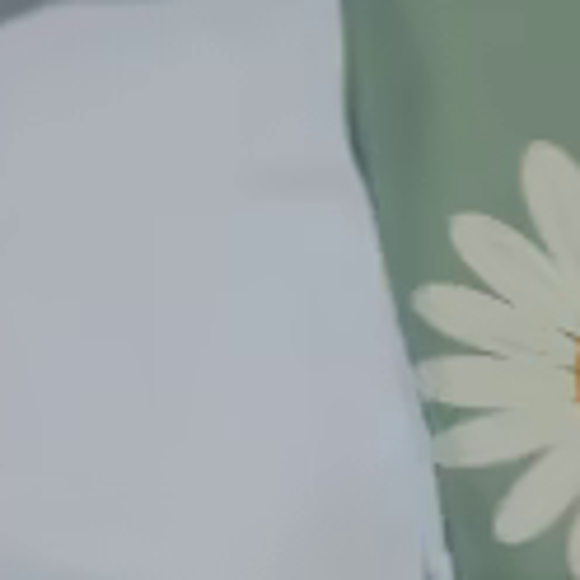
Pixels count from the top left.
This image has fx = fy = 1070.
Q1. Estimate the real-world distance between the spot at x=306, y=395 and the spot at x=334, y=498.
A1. about 3.1 cm

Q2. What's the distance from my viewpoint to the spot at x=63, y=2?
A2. about 27.3 cm

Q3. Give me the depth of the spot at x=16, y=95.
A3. about 28.6 cm

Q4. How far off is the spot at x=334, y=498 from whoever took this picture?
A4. about 29.0 cm

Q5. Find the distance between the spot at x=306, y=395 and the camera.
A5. about 28.3 cm

